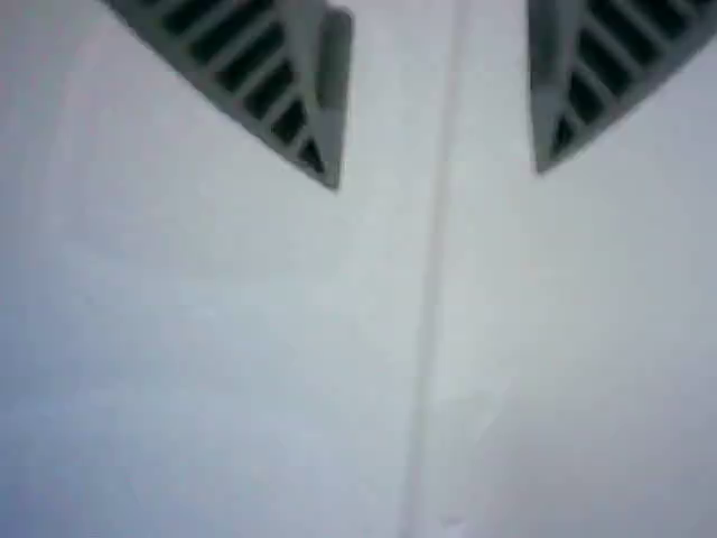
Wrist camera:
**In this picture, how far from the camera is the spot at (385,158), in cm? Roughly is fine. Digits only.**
17

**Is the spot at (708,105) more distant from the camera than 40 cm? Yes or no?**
no

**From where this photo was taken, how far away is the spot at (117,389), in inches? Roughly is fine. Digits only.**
8

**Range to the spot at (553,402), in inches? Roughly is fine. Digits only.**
8

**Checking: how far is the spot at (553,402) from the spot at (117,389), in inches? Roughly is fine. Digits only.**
7

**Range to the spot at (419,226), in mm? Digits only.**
176

